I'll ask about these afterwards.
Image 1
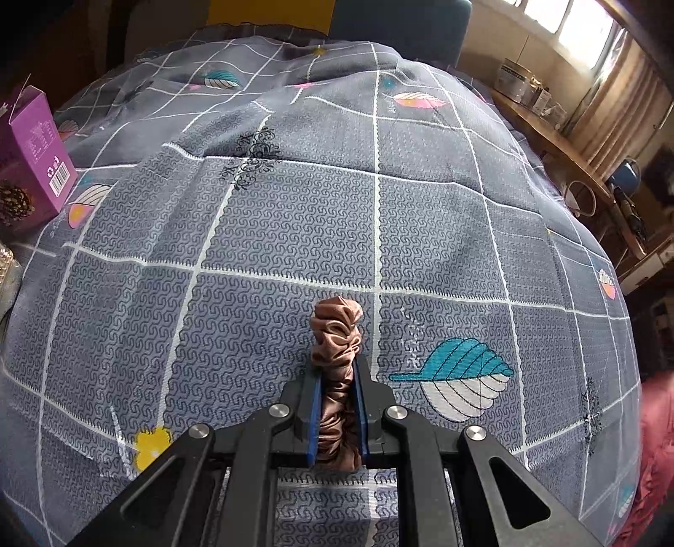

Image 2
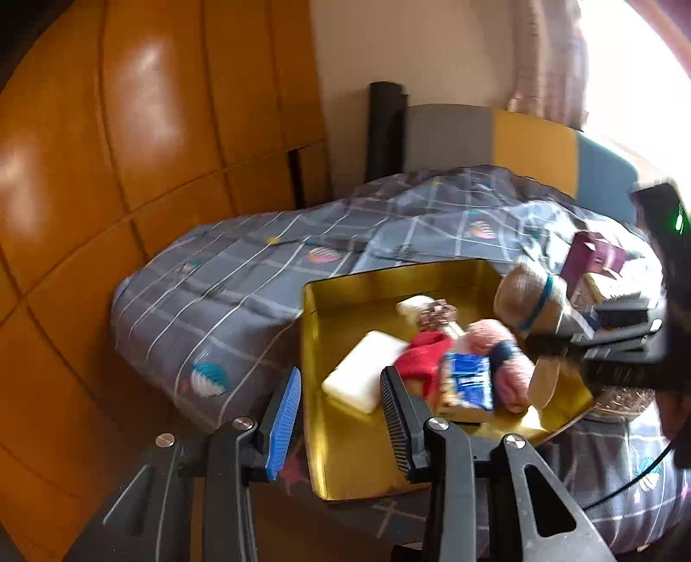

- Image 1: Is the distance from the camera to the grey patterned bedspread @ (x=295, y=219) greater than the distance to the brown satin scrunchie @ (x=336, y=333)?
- yes
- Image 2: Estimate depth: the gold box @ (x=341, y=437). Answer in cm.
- approximately 23.2 centimeters
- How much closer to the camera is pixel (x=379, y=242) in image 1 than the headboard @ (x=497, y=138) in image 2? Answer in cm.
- 59.2 centimeters
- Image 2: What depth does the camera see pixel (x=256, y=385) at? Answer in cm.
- approximately 29.3 centimeters
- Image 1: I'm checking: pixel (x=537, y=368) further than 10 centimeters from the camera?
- yes
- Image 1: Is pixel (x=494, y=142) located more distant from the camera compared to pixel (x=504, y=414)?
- yes
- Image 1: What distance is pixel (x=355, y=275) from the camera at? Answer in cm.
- approximately 14.9 centimeters
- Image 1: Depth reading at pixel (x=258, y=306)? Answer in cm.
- approximately 13.2 centimeters
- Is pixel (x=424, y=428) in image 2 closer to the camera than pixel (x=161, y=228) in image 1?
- yes
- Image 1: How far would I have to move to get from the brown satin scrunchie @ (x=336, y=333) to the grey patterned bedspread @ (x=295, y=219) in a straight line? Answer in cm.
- approximately 8.8 centimeters
